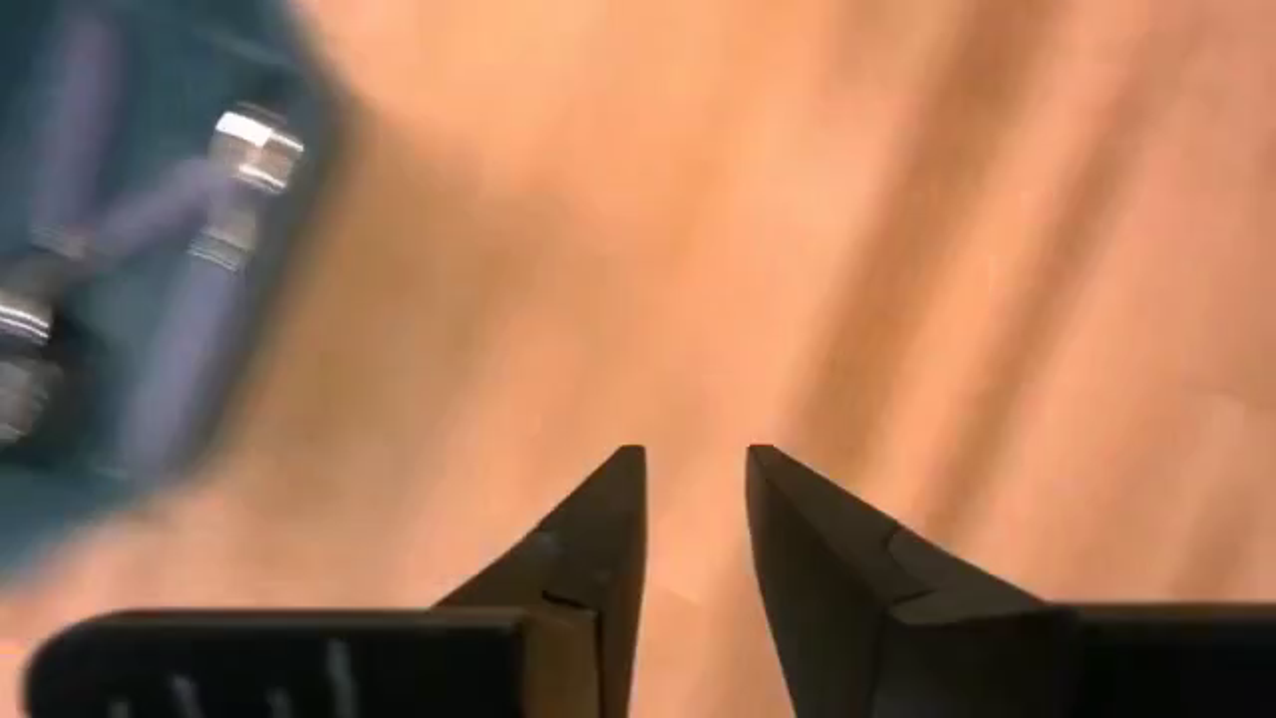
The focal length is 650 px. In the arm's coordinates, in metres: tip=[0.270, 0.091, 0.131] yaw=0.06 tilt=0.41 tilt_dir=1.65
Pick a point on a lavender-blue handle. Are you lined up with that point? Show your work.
Lavender-blue handle: pixel (76, 126)
Spot straight below the gripper: (673, 435)
Error right in the image ≈ -0.224 m
Error up in the image ≈ 0.118 m
Image right, in the arm's axes = (cos(yaw), sin(yaw)) = (cos(0.06), sin(0.06)) = (0.998, 0.060)
Image up, in the arm's axes = (-sin(yaw), cos(yaw)) = (-0.060, 0.998)
Move = error right × image right + error up × image up = -0.224 × (0.998, 0.060) + 0.118 × (-0.060, 0.998) = (-0.231, 0.104) m
New position = tip + move = (0.270, 0.091) + (-0.231, 0.104) = (0.039, 0.195) m
Length of the move = √((-0.231)² + 0.104²) = 0.253 m
Lined up (within 0.02 m)? 0.253 ≥ 0.02, so no
